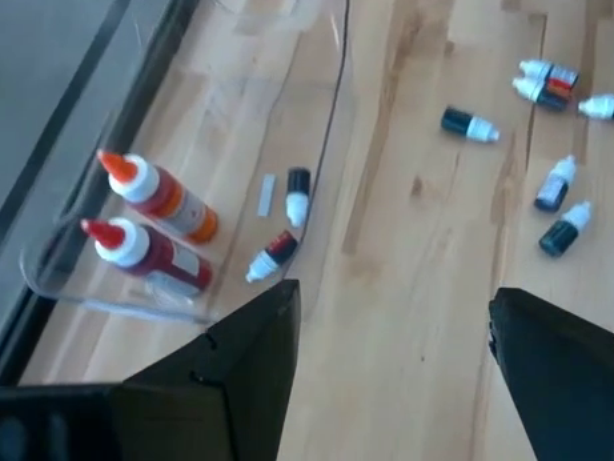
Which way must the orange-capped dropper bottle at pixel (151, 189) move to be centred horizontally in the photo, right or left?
right
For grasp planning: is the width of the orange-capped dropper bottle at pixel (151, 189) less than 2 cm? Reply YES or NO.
NO
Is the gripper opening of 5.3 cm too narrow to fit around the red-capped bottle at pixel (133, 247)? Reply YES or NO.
NO
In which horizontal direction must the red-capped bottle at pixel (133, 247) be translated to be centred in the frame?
right
